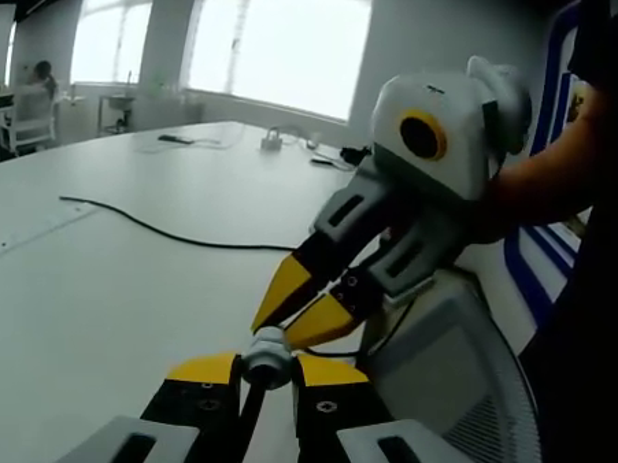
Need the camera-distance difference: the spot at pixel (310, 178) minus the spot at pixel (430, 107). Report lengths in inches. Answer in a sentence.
The spot at pixel (310, 178) sits deeper in the scene than the spot at pixel (430, 107), by 38.7 inches.

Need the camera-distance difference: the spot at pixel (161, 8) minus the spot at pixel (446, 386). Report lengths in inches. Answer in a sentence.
The spot at pixel (161, 8) sits deeper in the scene than the spot at pixel (446, 386), by 84.3 inches.

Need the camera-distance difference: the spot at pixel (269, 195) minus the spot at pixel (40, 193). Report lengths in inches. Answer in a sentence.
The spot at pixel (269, 195) sits deeper in the scene than the spot at pixel (40, 193), by 13.7 inches.

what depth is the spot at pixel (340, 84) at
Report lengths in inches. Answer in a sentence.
Along the camera's viewing axis, the spot at pixel (340, 84) is 91.8 inches out.

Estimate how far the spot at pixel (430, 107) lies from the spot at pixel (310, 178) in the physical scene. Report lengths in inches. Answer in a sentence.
The direct distance between the spot at pixel (310, 178) and the spot at pixel (430, 107) works out to 39.2 inches.

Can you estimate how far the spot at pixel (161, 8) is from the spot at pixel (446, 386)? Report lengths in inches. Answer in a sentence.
The distance of the spot at pixel (446, 386) from the spot at pixel (161, 8) is about 158.4 inches.

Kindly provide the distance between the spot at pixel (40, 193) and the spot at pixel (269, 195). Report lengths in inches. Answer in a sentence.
The estimated distance from the spot at pixel (269, 195) to the spot at pixel (40, 193) is 25.6 inches.

